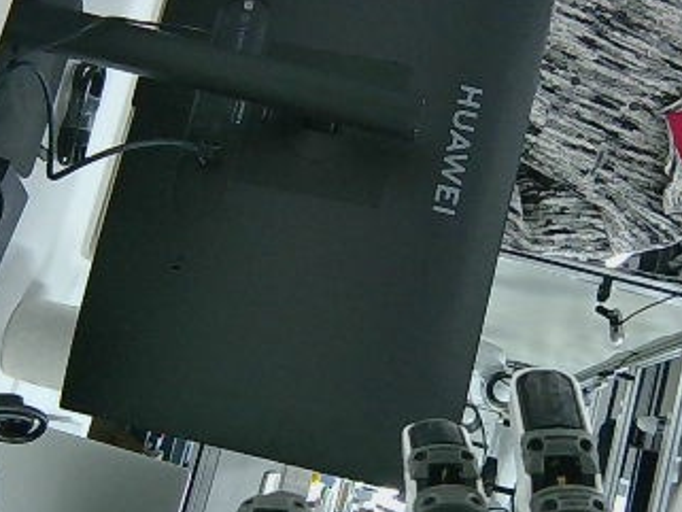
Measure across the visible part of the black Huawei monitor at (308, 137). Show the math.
Actual span ≈ 31.6 cm
Opposite edges: (137, 98), (510, 183)
Apparent span = √((510 - 137)² + (183 - 98)²) = 383 px
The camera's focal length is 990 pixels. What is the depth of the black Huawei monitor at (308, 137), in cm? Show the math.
Depth = focal length × actual span / apparent span = 990 × 31.6 / 383 = 81.7 cm
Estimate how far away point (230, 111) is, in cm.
79.9
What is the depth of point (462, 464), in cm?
23.3
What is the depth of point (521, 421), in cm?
27.4
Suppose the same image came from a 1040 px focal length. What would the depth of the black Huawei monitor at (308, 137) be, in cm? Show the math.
Depth = focal length × actual span / apparent span = 1040 × 31.6 / 383 = 85.8 cm
